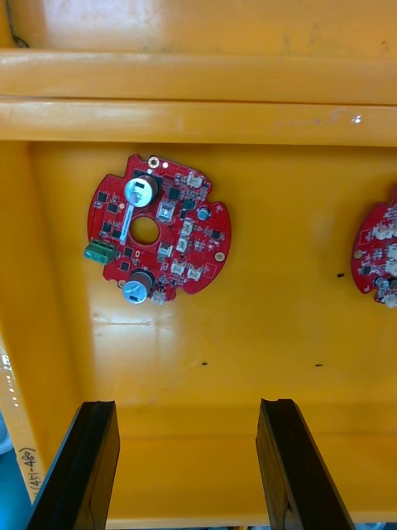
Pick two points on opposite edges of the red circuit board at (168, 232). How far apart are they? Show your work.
Physical span ~ 9.1 cm
Edge pixels: (90, 206), (227, 253)
Span in the image = sqrt((227 - 90)**2 + (253 - 206)**2) = 145 px
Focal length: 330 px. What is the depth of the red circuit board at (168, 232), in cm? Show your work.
Depth = focal length * physical span / span in the image = 330 * 9.1 / 145 = 20.7 cm
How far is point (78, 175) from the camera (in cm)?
19.7
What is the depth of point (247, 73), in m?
0.118
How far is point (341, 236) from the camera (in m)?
0.218
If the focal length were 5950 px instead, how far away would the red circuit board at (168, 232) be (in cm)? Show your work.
Depth = focal length * physical span / span in the image = 5950 * 9.1 / 145 = 373.4 cm
